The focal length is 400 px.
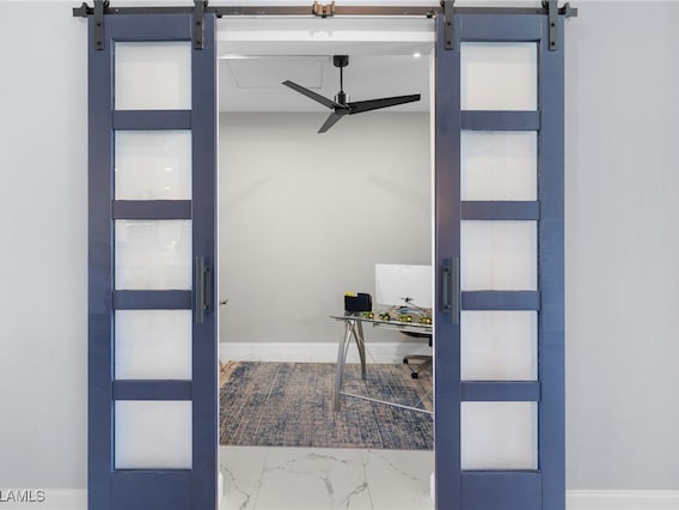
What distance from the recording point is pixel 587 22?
6.13ft

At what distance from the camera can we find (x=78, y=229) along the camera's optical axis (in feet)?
6.21

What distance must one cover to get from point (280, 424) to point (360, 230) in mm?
2410

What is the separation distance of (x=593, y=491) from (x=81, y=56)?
3137 millimetres

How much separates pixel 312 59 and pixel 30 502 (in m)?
3.32

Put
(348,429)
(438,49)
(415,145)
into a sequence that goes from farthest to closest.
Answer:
(415,145) > (348,429) > (438,49)

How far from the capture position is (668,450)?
186 centimetres

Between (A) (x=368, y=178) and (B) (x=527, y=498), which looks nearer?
(B) (x=527, y=498)

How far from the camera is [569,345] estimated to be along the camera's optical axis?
188 centimetres

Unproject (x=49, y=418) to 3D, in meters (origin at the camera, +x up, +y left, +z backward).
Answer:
(-0.76, 1.35, -1.89)

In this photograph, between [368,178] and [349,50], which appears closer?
[349,50]

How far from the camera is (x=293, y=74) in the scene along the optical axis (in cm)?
362

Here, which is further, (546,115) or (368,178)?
(368,178)

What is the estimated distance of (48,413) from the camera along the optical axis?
1.89 metres

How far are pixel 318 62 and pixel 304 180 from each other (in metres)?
1.46

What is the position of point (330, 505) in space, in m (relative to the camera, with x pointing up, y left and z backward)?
(-1.21, 0.04, -1.95)

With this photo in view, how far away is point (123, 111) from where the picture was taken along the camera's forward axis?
1.81m

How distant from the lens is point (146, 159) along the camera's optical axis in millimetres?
1843

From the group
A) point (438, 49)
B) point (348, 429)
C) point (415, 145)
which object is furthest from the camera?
point (415, 145)

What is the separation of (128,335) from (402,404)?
2.20 meters

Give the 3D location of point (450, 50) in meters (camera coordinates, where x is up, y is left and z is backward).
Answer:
(0.90, -0.49, -1.78)

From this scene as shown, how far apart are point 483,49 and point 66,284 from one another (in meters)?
2.21

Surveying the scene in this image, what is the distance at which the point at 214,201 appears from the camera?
5.91 ft
